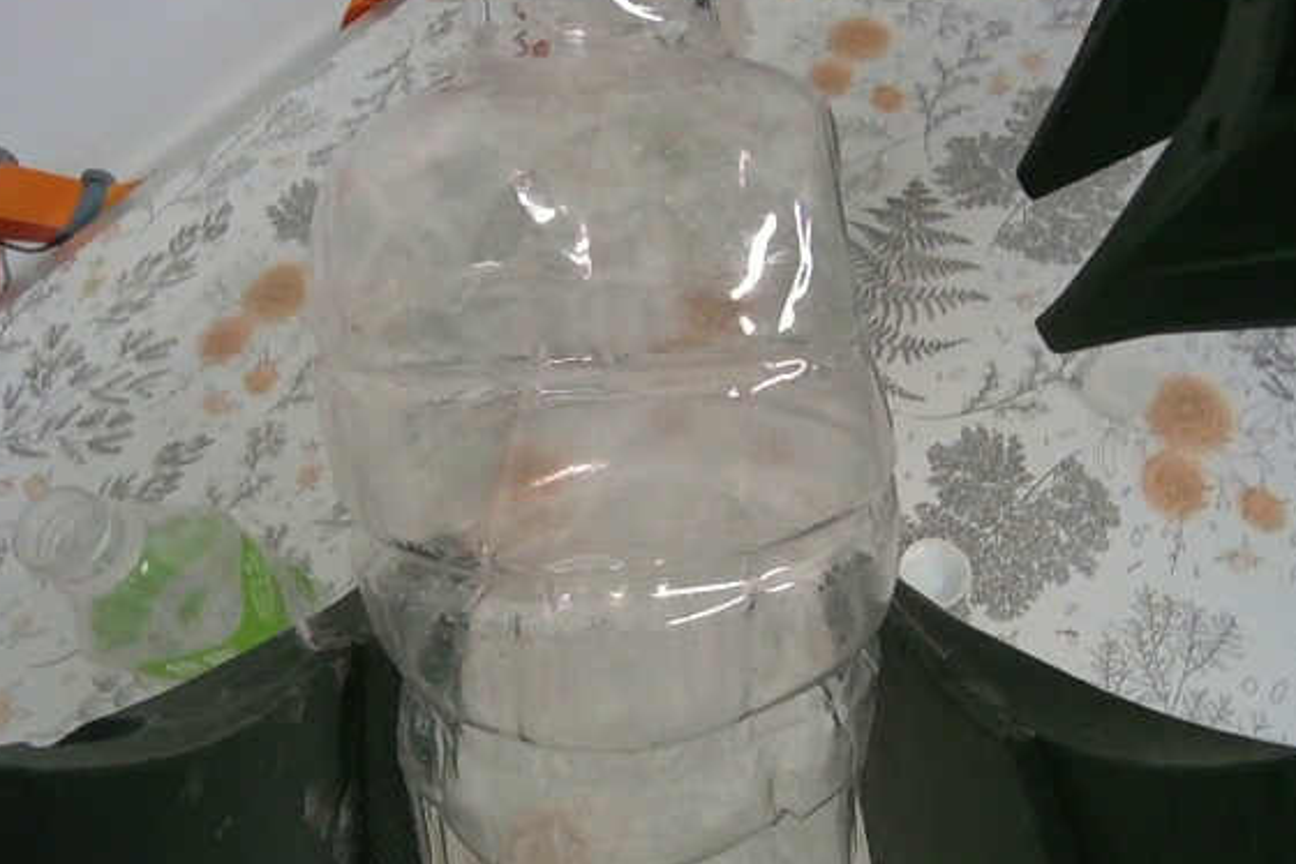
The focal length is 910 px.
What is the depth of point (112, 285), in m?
0.530
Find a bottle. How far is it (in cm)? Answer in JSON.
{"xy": [172, 590], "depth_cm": 31.0}
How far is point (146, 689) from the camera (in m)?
0.412
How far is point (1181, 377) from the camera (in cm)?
44.5
